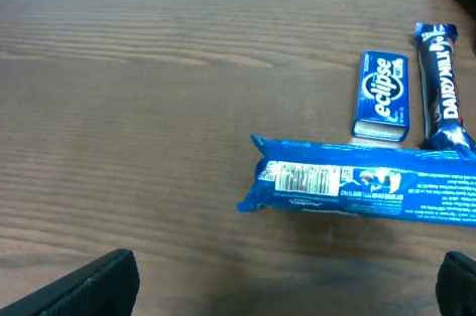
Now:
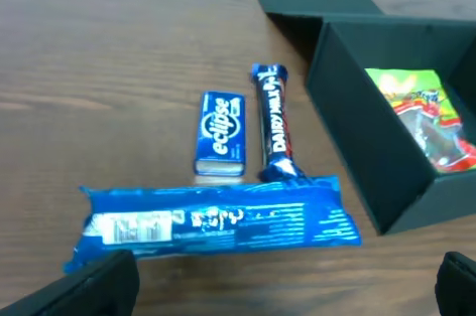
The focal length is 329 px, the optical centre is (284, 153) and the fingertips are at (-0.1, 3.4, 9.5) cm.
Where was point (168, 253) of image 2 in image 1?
[330, 209]
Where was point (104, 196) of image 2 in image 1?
[277, 145]
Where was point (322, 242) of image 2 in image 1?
out of view
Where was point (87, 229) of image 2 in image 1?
[261, 174]
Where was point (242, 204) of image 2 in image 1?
[413, 170]
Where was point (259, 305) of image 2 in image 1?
[417, 279]
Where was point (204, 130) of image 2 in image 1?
[365, 90]
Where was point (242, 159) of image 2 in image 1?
[406, 124]
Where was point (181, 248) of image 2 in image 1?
[345, 205]
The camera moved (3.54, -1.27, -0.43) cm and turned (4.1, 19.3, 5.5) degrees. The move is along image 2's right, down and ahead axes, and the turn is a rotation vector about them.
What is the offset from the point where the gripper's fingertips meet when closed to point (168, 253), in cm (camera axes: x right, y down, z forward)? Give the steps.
Same point in image 1: (330, 209)
Lens distortion: small
Without the rotation = (330, 209) rotated by (-4.1, -19.3, -5.5) degrees = (225, 235)
Parallax in x = 225 - 168 = 57 px
Pixels from centre = 225 - 284 = -59 px
Depth = (focal length × move right - pixels from centre × move ahead) / parallax = (329 × 3.54 - (-59) × (-0.43)) / 57 = (1164.66 - 25.37) / 57 = 1139.29 / 57 = 20.0 cm
Right of the camera = (x - centre x) × depth / focal length = (168 - 284) × 20.0 / 329 = -7.1 cm
Down from the camera = (y - centre y) × depth / focal length = (253 - 153) × 20.0 / 329 = 6.1 cm
Offset = (right, down, depth) - fingertips = (-7.1, 6.1, 20.0) - (-0.1, 3.4, 9.5) = (-7.0, 2.7, 10.5) cm
Between the fingers? no
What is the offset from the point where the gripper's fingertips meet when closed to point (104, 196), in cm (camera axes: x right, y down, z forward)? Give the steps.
Same point in image 1: (277, 145)
Lens distortion: small
Without the rotation = (277, 145) rotated by (-4.1, -19.3, -5.5) degrees = (161, 175)
Parallax in x = 161 - 104 = 57 px
Pixels from centre = 161 - 284 = -123 px
Depth = (focal length × move right - pixels from centre × move ahead) / parallax = (329 × 3.54 - (-123) × (-0.43)) / 57 = (1164.66 - 52.89) / 57 = 1111.77 / 57 = 19.5 cm
Right of the camera = (x - centre x) × depth / focal length = (104 - 284) × 19.5 / 329 = -10.7 cm
Down from the camera = (y - centre y) × depth / focal length = (196 - 153) × 19.5 / 329 = 2.5 cm
Offset = (right, down, depth) - fingertips = (-10.7, 2.5, 19.5) - (-0.1, 3.4, 9.5) = (-10.6, -0.9, 10.0) cm
Between the fingers? no
